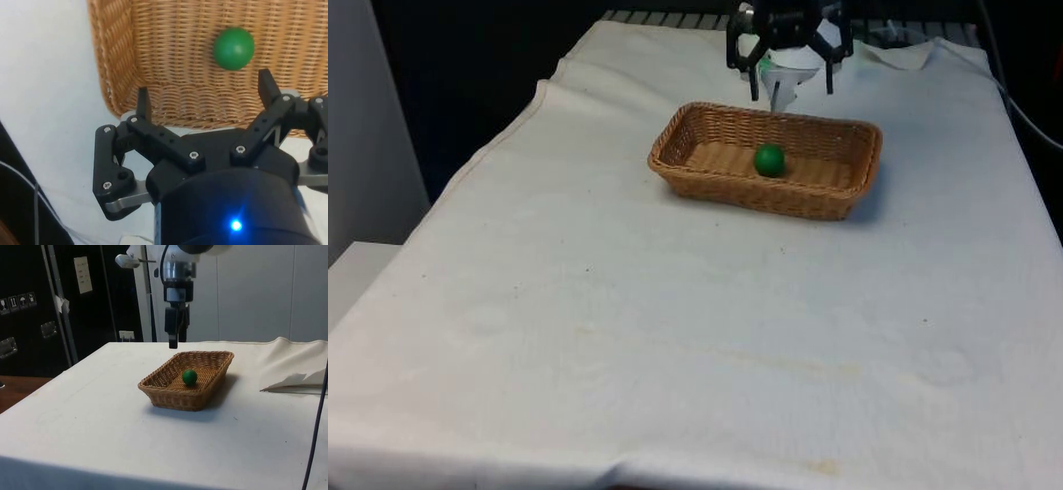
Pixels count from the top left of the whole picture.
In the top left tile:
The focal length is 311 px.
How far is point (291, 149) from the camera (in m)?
0.456
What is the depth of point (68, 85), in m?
0.439
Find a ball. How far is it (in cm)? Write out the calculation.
Pixel: (234, 48)
Edges: (219, 34), (248, 63)
Span in the image = √((248 − 219)² + (63 − 34)²) = 41 px
Real span ≈ 4.3 cm
Depth = focal length × real span ÷ span in the image = 311 × 4.3 ÷ 41 = 32.6 cm
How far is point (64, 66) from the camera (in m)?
0.419
